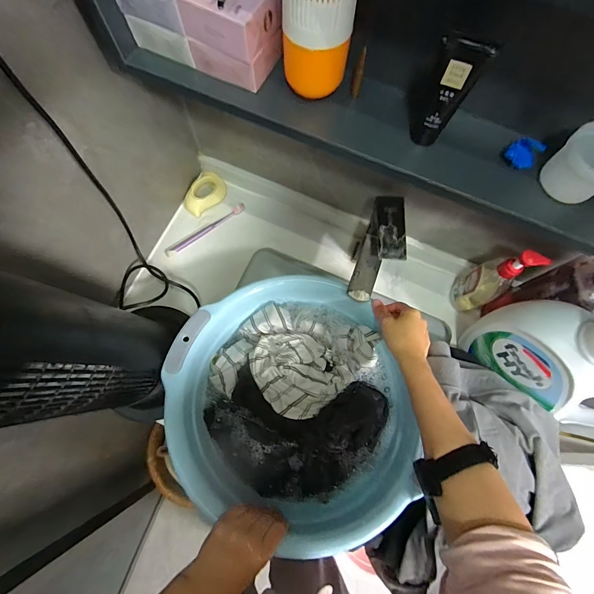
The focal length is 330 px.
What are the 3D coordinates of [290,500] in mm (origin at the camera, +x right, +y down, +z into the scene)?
(-10, 311, 499)

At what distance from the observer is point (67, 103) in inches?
14.97

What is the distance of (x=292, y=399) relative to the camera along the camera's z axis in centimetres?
50.6

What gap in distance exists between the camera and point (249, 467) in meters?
0.520

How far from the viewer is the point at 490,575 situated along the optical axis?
26.8 cm

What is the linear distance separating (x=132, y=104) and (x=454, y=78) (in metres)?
0.421

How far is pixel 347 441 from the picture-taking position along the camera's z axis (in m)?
0.516

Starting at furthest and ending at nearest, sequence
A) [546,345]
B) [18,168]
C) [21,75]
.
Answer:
1. [546,345]
2. [18,168]
3. [21,75]

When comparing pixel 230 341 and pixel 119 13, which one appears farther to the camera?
pixel 230 341

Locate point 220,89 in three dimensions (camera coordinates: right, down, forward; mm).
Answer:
(-93, -252, 397)

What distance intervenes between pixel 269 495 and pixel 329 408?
16.0 centimetres

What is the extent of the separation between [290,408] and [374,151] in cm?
38.4

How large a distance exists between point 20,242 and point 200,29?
1.057 ft

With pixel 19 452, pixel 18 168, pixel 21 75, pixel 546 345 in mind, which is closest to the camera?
pixel 21 75

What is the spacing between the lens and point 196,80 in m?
0.389

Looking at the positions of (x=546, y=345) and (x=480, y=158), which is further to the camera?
(x=546, y=345)

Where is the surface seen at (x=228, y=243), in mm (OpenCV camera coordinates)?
(-146, -113, 691)

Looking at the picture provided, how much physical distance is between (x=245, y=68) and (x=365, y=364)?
1.468ft

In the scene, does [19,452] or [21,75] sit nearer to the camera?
[21,75]

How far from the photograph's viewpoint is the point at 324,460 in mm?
512

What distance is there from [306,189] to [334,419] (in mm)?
428

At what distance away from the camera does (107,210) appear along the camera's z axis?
1.726ft

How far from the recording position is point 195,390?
511mm
